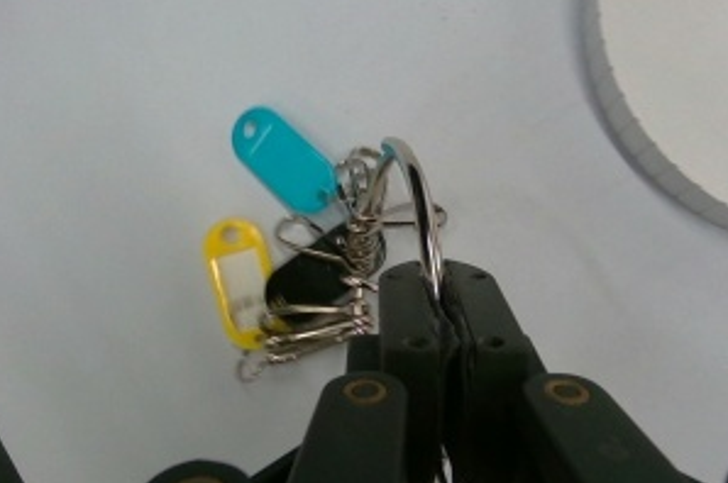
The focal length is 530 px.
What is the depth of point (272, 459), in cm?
19.0
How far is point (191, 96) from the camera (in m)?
0.20
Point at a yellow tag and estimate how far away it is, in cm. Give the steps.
Pixel: (233, 281)
Endpoints: (227, 218), (258, 344)
Span in pixels = √((258 − 227)² + (344 − 218)²) = 130 px
Real span ≈ 4.6 cm
Depth = focal length × real span ÷ span in pixels = 530 × 4.6 ÷ 130 = 18.8 cm
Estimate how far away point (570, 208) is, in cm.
19.3
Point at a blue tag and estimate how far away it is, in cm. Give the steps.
Pixel: (287, 159)
Endpoints: (240, 116), (328, 204)
Span in pixels = √((328 − 240)² + (204 − 116)²) = 124 px
Real span ≈ 4.5 cm
Depth = focal length × real span ÷ span in pixels = 530 × 4.5 ÷ 124 = 19.2 cm
